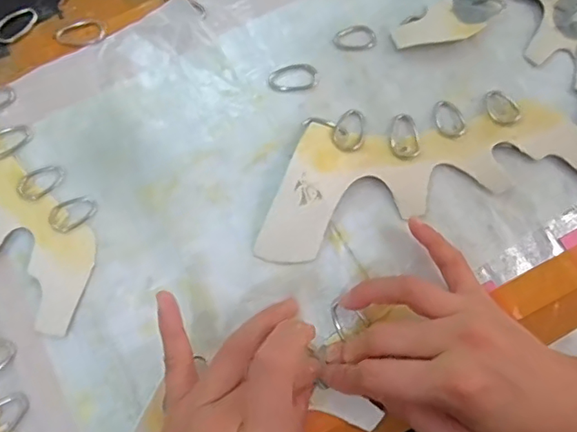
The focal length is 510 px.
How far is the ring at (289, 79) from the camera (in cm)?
35.4
